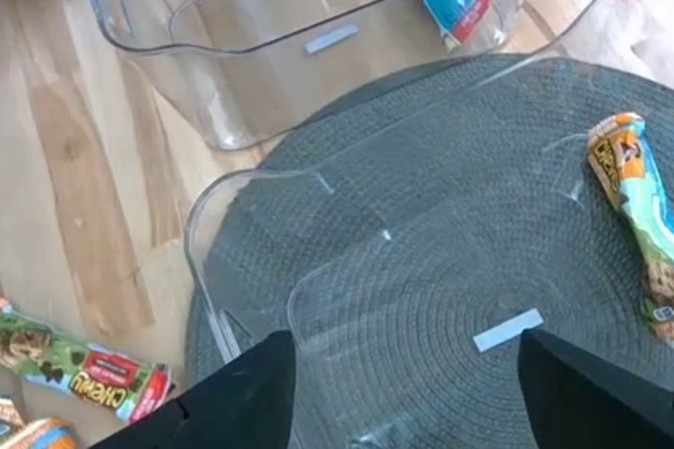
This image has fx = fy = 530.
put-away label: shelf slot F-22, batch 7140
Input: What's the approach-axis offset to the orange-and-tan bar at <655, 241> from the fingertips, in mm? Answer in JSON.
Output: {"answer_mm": 162}
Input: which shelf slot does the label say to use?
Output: the label says shelf slot F-22.
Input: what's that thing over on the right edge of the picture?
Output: it's a wrapped chewy granola bar.
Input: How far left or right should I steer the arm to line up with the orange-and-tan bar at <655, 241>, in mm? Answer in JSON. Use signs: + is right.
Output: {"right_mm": 136}
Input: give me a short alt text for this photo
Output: gripper over clear bins and snack bars
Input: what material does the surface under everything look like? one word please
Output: wood
